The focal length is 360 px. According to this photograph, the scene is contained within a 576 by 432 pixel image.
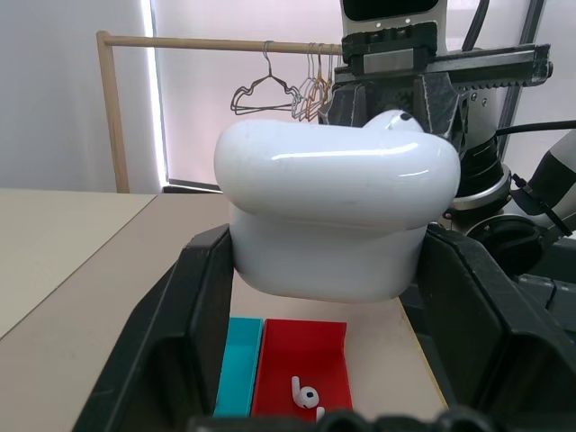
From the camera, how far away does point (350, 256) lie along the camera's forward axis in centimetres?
8.9

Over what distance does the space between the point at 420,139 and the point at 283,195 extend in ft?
0.100

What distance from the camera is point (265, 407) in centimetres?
26.1

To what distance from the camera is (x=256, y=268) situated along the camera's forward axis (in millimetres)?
96

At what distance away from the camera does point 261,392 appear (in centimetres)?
27.2

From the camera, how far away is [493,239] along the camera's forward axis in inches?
12.16

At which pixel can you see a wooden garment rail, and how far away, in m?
(217, 42), 0.849 m

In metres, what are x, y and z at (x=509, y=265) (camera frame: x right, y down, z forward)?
(0.202, 0.043, 0.318)

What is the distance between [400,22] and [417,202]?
108 mm

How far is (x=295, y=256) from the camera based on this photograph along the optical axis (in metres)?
0.092

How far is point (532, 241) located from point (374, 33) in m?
0.256

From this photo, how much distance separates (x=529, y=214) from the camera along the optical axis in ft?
1.013

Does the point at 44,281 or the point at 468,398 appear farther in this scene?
the point at 44,281

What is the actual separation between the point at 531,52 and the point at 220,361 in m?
0.140

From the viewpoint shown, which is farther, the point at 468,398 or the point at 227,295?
the point at 227,295

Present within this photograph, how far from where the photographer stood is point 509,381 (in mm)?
63

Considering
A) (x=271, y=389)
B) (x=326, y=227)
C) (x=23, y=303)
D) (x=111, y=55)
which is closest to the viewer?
(x=326, y=227)

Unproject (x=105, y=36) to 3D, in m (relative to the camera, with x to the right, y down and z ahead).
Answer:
(-0.441, -0.442, 0.845)
